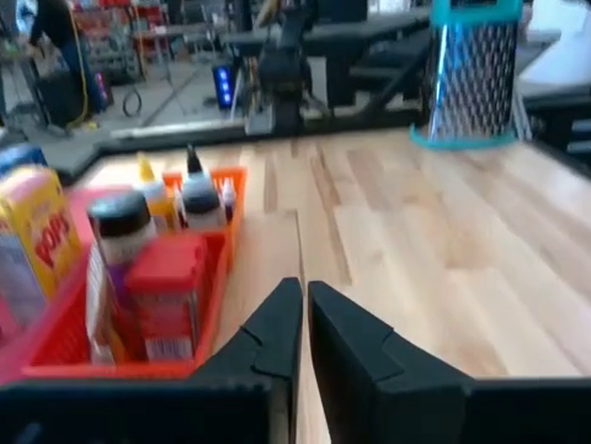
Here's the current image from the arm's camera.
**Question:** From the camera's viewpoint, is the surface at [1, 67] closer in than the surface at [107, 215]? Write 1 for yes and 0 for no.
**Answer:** 0

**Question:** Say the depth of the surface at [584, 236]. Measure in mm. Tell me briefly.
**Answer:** It's 391 millimeters away.

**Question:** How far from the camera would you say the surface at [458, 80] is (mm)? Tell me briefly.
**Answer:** The camera is 583 millimeters from the surface at [458, 80].

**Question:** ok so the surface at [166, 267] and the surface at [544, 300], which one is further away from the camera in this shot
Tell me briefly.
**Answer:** My answer is the surface at [544, 300].

